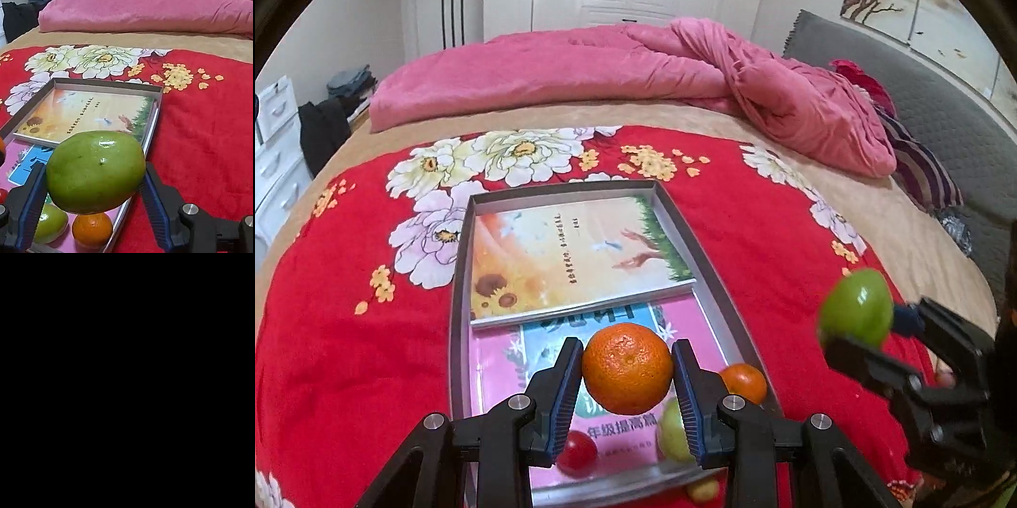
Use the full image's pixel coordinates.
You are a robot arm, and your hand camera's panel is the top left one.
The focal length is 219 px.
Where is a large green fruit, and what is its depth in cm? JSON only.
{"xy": [95, 172], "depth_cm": 9.1}
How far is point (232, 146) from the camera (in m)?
0.247
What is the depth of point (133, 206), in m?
0.224
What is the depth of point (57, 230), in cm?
19.0
